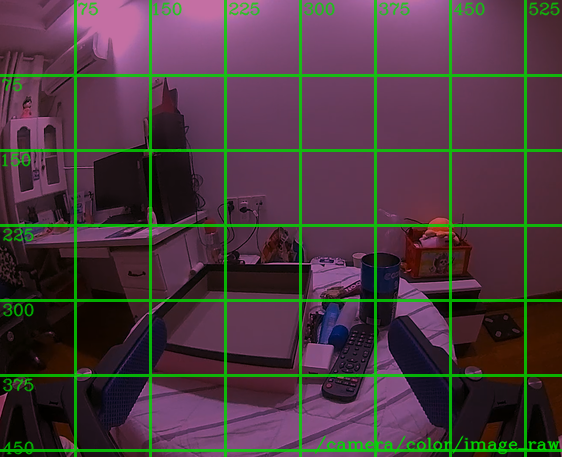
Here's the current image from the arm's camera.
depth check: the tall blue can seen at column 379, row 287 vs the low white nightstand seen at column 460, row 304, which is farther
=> the low white nightstand
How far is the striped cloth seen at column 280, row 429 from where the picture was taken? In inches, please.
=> about 8.7 in
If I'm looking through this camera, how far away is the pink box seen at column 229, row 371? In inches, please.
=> about 11.3 in
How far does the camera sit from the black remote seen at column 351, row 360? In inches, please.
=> about 12.2 in
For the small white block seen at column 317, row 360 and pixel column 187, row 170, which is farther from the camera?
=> pixel column 187, row 170
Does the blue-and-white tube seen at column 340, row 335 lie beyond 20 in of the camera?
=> nope
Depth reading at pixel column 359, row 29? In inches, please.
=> about 43.4 in
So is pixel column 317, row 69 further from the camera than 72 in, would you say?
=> nope
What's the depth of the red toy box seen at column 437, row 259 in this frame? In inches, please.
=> about 44.3 in
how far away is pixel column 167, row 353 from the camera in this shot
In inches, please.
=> about 11.7 in
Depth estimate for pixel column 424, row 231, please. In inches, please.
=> about 49.9 in
